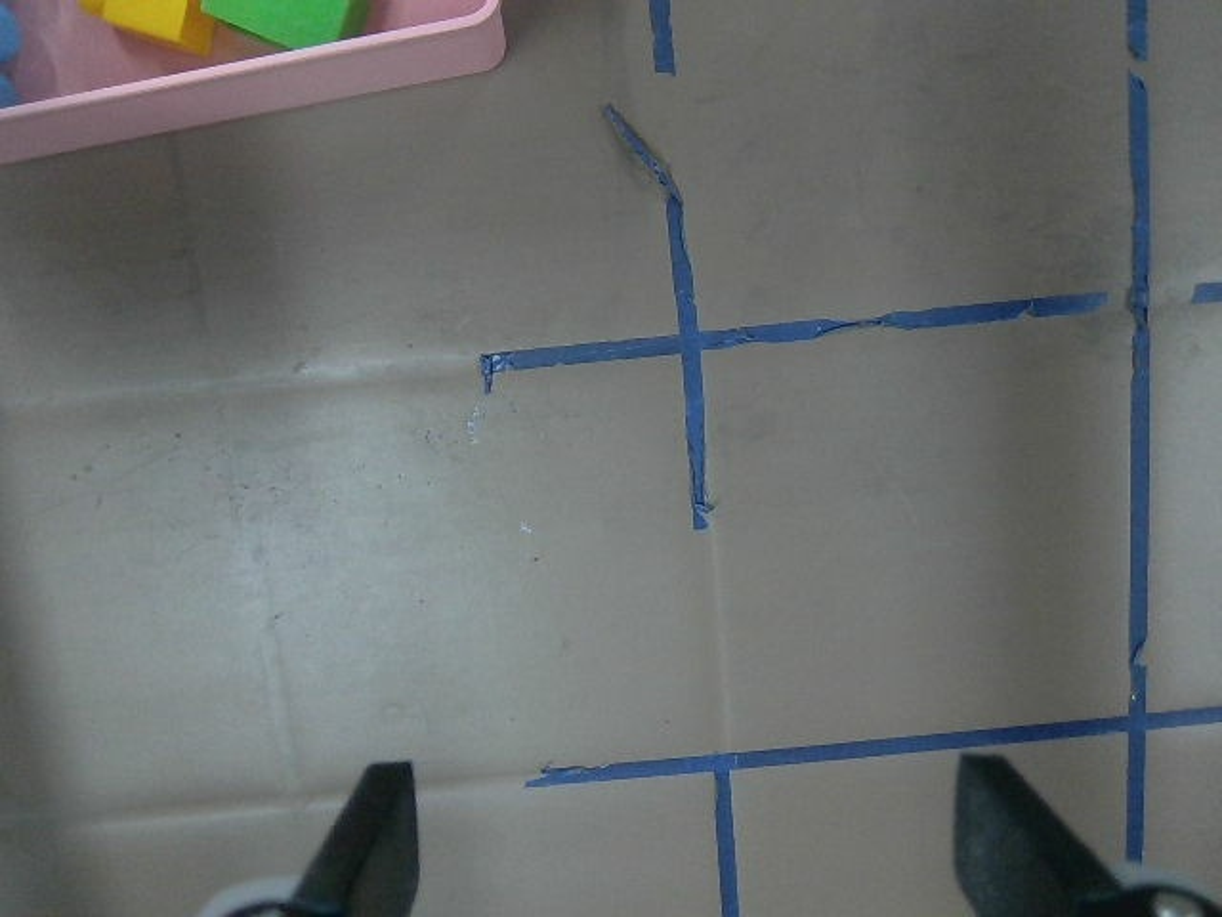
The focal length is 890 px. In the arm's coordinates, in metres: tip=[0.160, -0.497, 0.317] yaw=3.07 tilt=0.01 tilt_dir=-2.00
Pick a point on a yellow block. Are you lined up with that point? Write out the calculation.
Yellow block: pixel (172, 29)
Going straight down, the gripper lands at: (637, 501)
Offset right in the image ~ -0.214 m
Offset up in the image ~ 0.237 m
Image right, in the arm's axes = (cos(yaw), sin(yaw)) = (cos(3.07), sin(3.07)) = (-0.997, 0.072)
Image up, in the arm's axes = (-sin(yaw), cos(yaw)) = (-0.072, -0.997)
Move = offset right * image right + offset up * image up = -0.214 * (-0.997, 0.072) + 0.237 * (-0.072, -0.997) = (0.196, -0.252) m
Goal = tip + move = (0.160, -0.497) + (0.196, -0.252) = (0.356, -0.749) m
Distance to move = sqrt(0.196**2 + (-0.252)**2) = 0.319 m
Lined up (within 0.02 m)? 0.319 >= 0.02, so no
